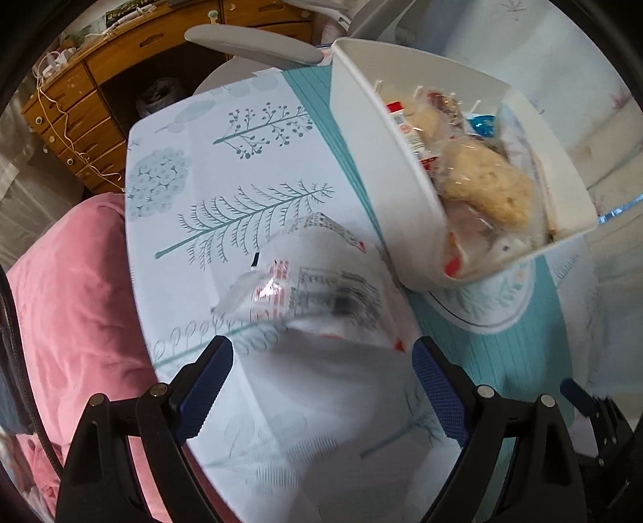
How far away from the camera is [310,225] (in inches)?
5.25

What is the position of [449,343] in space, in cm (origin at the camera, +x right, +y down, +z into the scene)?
(11.1, 6.0, 18.6)

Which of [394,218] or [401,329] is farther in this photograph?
[394,218]

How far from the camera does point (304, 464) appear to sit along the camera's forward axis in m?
0.149

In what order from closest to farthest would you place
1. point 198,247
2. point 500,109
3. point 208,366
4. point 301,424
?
point 208,366 → point 301,424 → point 198,247 → point 500,109

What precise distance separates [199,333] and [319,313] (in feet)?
0.329

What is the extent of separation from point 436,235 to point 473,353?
0.453 feet

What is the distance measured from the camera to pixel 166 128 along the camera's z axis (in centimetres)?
21.6

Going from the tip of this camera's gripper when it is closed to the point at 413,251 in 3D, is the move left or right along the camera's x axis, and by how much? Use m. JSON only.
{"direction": "right", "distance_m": 0.060}

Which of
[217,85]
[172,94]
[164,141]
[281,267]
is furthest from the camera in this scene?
[172,94]

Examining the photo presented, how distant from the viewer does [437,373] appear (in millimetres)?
82

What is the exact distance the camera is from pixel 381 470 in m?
0.152

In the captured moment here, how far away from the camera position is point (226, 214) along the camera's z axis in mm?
195

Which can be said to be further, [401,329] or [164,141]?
[164,141]

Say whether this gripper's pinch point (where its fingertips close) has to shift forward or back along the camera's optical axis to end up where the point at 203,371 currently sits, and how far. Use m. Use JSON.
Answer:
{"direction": "back", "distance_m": 0.051}

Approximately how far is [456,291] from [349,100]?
19.3 cm

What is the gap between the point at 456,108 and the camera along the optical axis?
0.231 meters

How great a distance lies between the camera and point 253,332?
0.567ft

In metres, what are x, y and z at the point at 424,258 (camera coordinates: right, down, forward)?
(0.062, -0.009, 0.138)

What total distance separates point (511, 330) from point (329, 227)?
0.220 meters

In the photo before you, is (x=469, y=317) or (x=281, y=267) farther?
(x=469, y=317)

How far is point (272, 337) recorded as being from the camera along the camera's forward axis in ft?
0.569

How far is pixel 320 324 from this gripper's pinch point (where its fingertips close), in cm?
1.6

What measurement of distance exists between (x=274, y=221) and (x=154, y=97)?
1.307 m

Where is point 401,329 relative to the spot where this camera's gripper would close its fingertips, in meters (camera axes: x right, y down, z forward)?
(0.049, -0.001, 0.010)

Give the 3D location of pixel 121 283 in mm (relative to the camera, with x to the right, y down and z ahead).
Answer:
(-345, 18, 329)

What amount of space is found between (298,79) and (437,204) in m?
0.278
